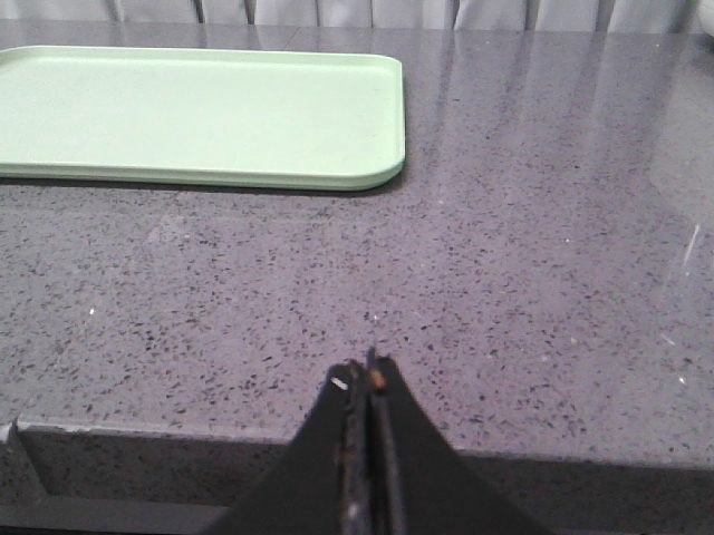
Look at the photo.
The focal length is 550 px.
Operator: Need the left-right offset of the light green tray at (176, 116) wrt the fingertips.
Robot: 13.4 centimetres to the left.
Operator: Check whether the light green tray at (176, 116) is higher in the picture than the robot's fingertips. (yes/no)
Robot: Yes.
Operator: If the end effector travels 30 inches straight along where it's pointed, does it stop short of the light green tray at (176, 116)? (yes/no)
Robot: No.
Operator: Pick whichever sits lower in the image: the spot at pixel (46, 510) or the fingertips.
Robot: The spot at pixel (46, 510).
